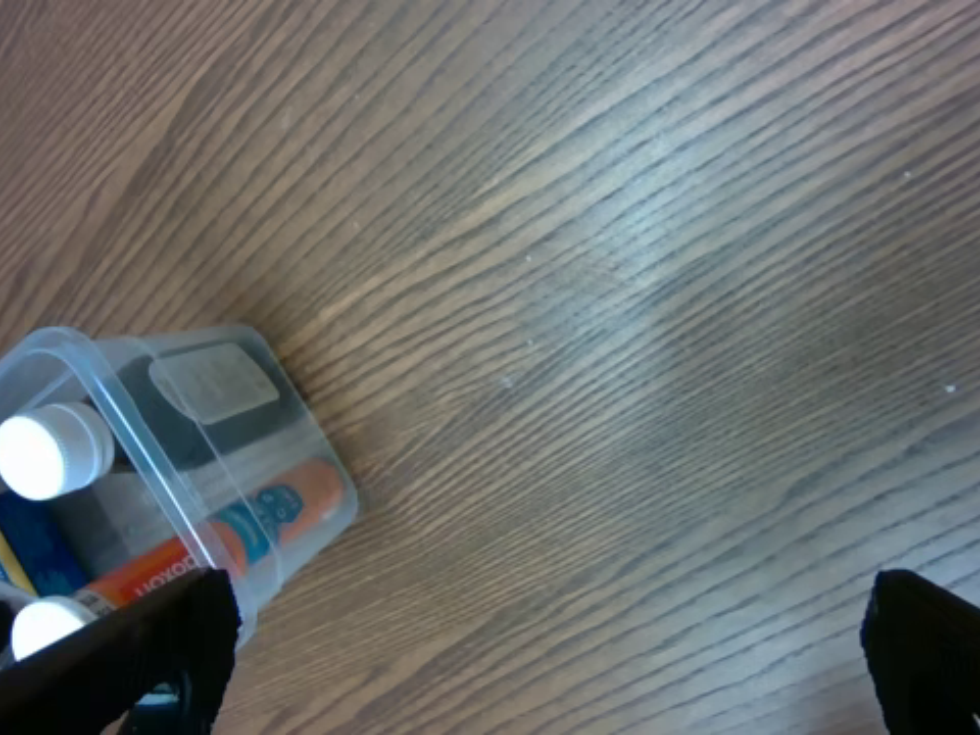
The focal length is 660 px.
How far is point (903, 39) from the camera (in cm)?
21.7
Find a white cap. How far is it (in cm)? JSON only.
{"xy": [54, 446], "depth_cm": 21.3}
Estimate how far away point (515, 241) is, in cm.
27.1
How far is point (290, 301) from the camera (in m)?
0.309
